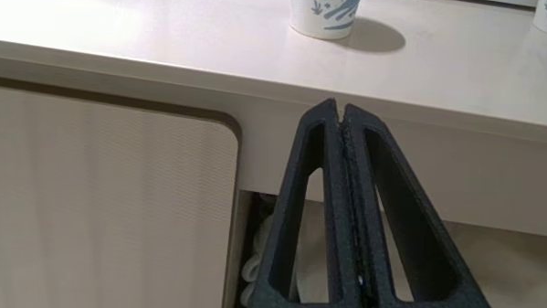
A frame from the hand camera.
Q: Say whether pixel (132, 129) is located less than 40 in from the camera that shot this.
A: yes
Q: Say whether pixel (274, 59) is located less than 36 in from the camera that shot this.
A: yes
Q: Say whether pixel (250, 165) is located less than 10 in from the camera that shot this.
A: no
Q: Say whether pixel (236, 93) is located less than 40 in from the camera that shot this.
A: yes
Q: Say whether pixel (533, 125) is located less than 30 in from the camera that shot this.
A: yes
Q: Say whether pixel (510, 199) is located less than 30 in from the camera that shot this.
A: yes
